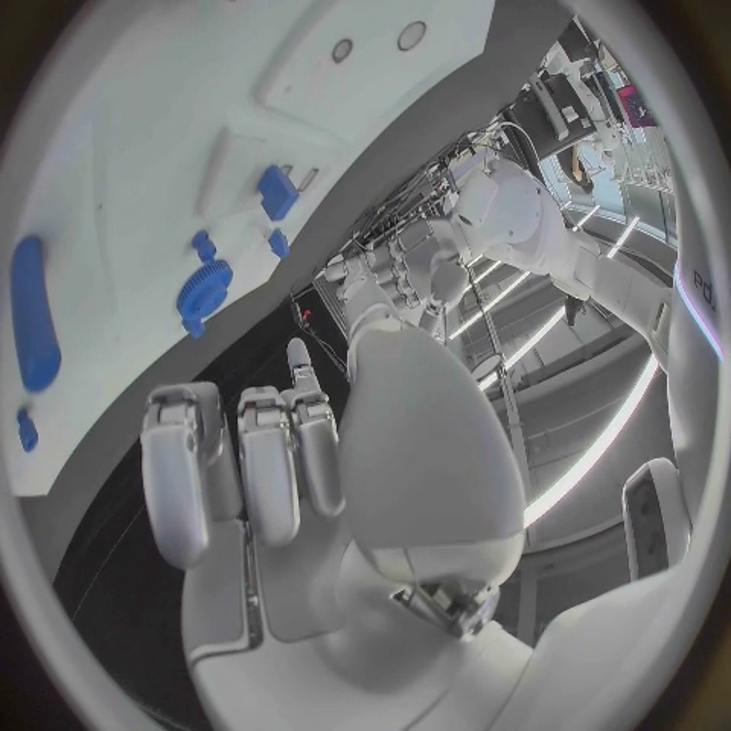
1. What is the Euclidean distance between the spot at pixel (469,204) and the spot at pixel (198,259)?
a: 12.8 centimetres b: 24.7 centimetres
b
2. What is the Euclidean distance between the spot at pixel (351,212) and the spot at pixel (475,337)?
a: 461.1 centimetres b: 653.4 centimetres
a
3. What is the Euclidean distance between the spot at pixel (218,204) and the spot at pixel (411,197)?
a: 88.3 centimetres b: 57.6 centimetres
b
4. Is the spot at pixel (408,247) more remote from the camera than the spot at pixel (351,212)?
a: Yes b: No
b
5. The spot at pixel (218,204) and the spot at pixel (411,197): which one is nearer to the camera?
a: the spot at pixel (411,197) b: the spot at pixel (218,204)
b
